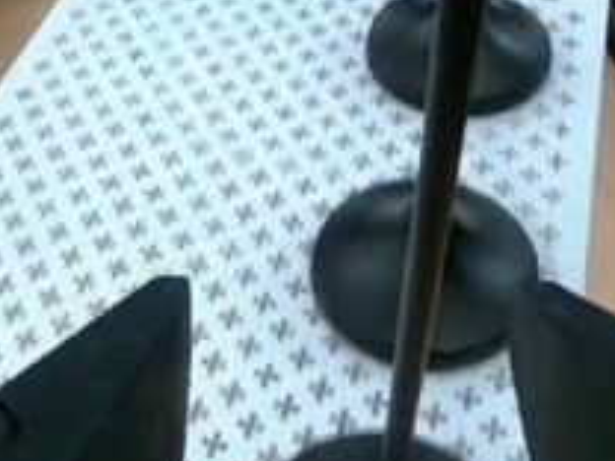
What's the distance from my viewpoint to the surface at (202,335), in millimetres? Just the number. 285
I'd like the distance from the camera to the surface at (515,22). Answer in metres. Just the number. 0.352
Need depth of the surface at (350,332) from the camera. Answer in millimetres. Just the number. 279
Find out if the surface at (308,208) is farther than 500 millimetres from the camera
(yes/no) no
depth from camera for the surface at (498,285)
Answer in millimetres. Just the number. 280
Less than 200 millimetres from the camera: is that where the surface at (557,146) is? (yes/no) no
